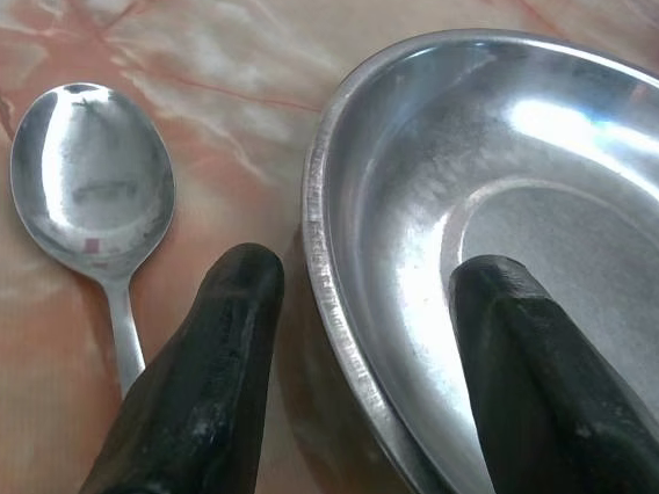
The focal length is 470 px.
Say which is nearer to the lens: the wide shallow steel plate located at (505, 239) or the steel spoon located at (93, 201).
The steel spoon.
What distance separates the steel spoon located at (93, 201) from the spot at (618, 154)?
18.1 cm.
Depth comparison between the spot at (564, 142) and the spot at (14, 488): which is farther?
The spot at (564, 142).
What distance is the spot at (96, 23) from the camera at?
17.4 cm.
